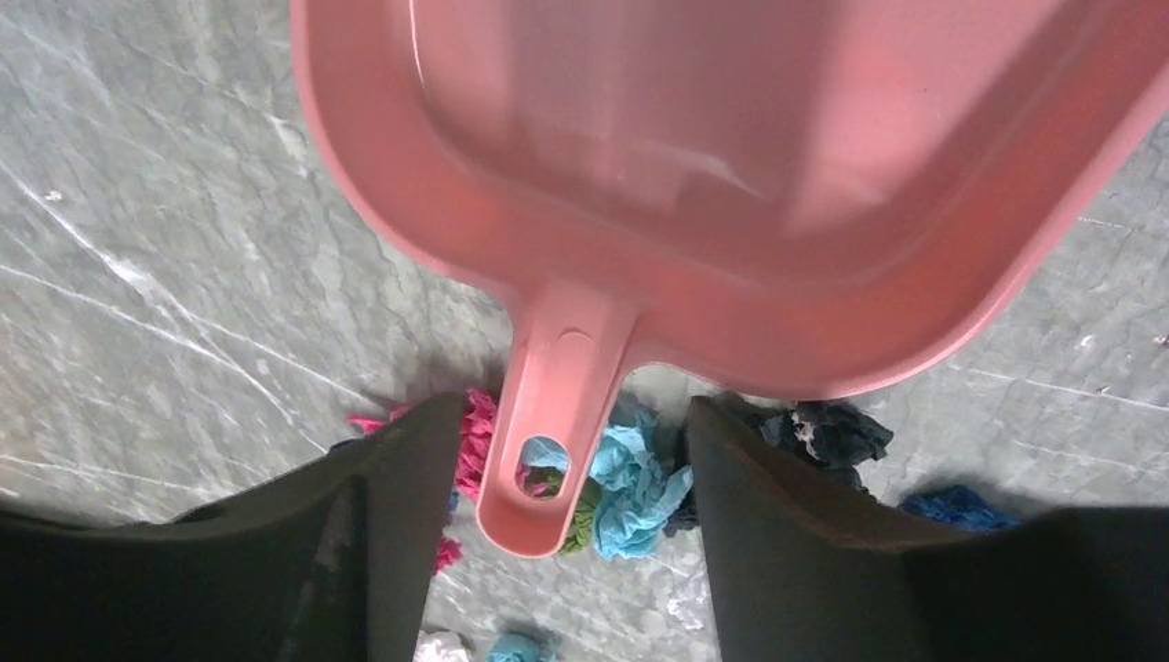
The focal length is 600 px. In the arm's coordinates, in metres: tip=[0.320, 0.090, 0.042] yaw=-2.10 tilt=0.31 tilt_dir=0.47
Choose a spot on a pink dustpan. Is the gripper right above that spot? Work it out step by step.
Pink dustpan: pixel (717, 138)
Spot straight below the gripper: (572, 403)
Offset right in the image ≈ 0.025 m
Offset up in the image ≈ 0.058 m
Image right, in the arm's axes = (cos(yaw), sin(yaw)) = (cos(-2.10), sin(-2.10)) = (-0.505, -0.863)
Image up, in the arm's axes = (-sin(yaw), cos(yaw)) = (0.863, -0.505)
Move = offset right · image right + offset up · image up = 0.025 · (-0.505, -0.863) + 0.058 · (0.863, -0.505) = (0.037, -0.051) m
New position = tip + move = (0.320, 0.090) + (0.037, -0.051) = (0.357, 0.039) m
Distance to move = √(0.037² + (-0.051)²) = 0.063 m
Lined up (within 0.02 m)? 0.063 ≥ 0.02, so no
